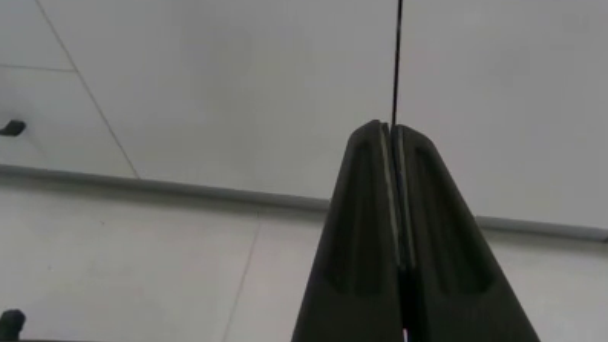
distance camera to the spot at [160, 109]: 0.673 meters.
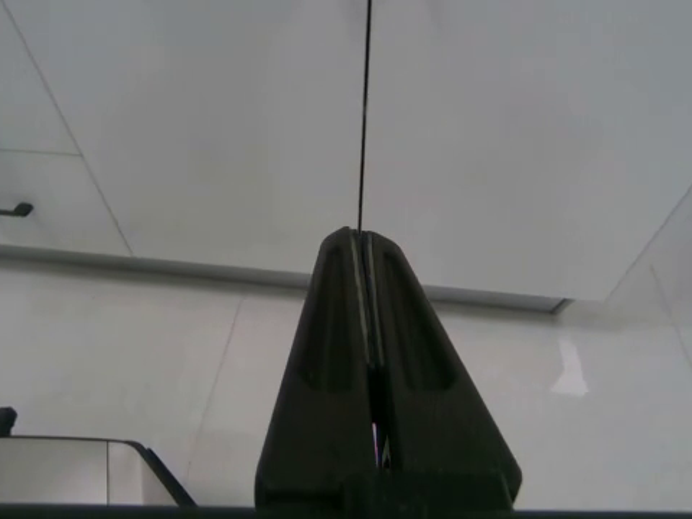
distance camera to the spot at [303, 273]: 0.872 meters.
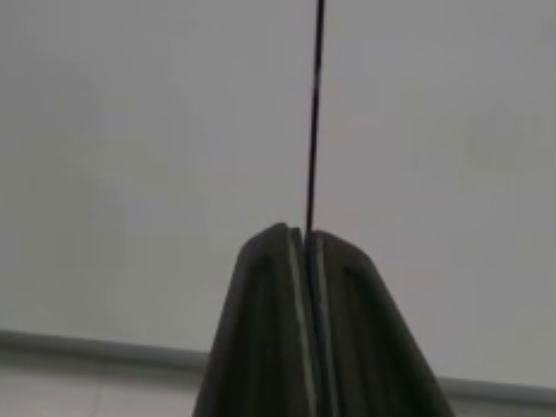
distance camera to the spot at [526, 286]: 0.659 meters.
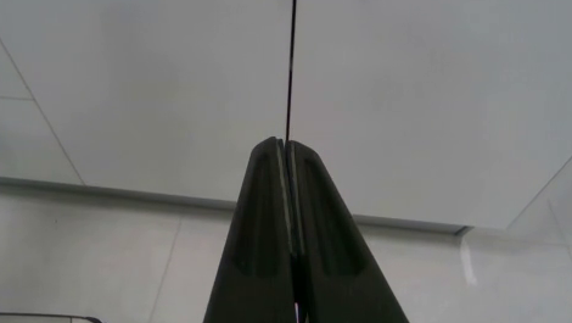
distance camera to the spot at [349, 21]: 0.468 meters.
